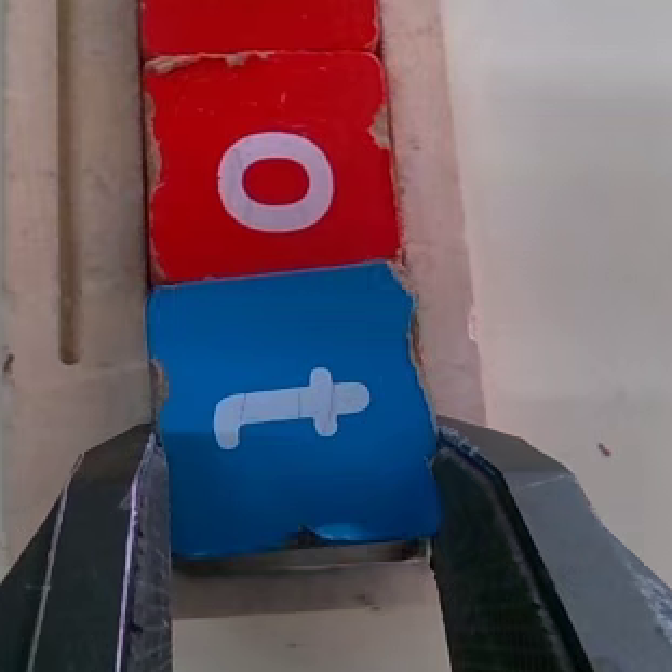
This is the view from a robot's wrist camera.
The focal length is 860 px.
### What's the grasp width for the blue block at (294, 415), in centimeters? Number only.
3

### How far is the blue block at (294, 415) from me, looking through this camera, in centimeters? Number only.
9

